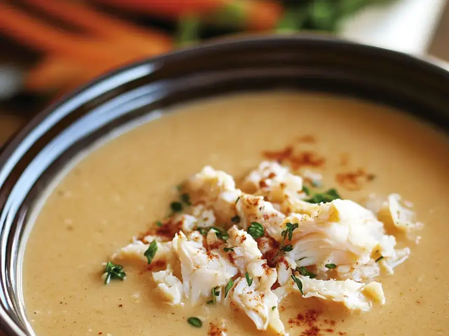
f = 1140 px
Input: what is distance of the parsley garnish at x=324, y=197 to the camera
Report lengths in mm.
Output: About 300 millimetres.
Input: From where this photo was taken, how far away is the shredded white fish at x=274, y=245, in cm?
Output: Somewhere near 28.2 centimetres.
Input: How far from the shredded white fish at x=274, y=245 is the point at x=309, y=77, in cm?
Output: Best guess: 8.7 centimetres.
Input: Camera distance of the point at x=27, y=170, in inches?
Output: Somewhere near 11.8 inches.
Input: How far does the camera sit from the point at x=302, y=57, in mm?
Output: It's roughly 346 millimetres from the lens.
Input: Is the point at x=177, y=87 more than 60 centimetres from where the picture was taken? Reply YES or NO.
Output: NO
